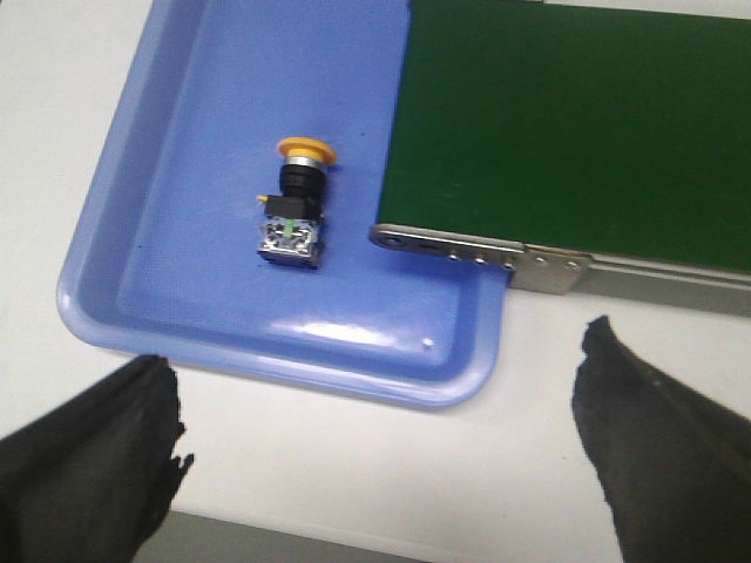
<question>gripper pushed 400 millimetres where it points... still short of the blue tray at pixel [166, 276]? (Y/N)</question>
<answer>N</answer>
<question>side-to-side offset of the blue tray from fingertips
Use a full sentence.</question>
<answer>Taken left-right from the claw, the blue tray is located 131 millimetres to the left.</answer>
